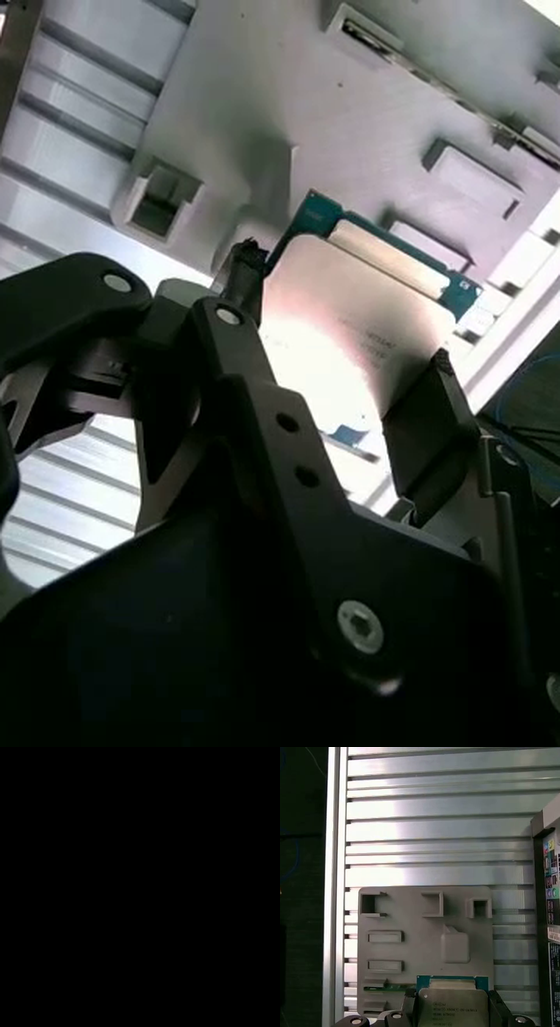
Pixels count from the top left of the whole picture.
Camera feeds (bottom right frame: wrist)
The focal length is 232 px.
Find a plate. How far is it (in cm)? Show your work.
Location: (422, 946)
Edges: (358, 950), (493, 948)
Size in the image = sqrt((493 - 358)**2 + (950 - 948)**2) = 135 px
Physical size ~ 21.8 cm
Distance = focal length * physical size / size in the image = 232 * 21.8 / 135 = 37.5 cm
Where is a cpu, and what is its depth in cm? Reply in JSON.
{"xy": [452, 1012], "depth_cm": 12.5}
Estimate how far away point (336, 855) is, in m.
0.41
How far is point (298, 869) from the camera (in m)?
1.28
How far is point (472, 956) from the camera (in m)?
0.36
